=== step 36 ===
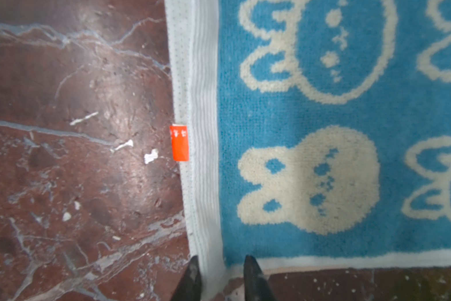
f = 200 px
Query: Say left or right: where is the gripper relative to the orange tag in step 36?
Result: Right
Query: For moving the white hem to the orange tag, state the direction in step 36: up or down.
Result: Up
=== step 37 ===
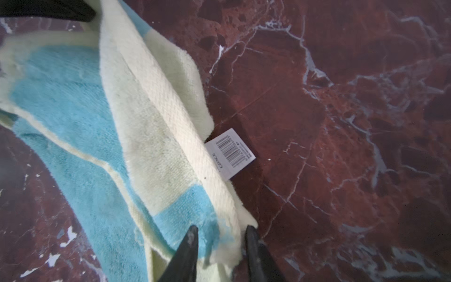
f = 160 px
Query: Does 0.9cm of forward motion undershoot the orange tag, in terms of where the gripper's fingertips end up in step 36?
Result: Yes
